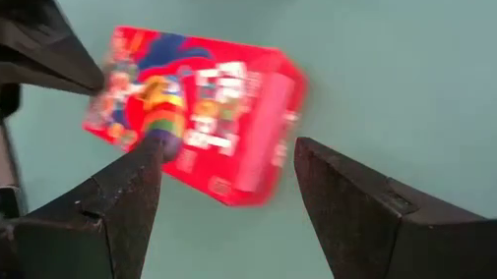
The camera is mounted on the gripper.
Q1. Before I do anything, I need to know how wide the red cereal box is.
A1. 73 millimeters

Q2. What's the z-distance of the red cereal box from the camera?
A2. 165 millimeters

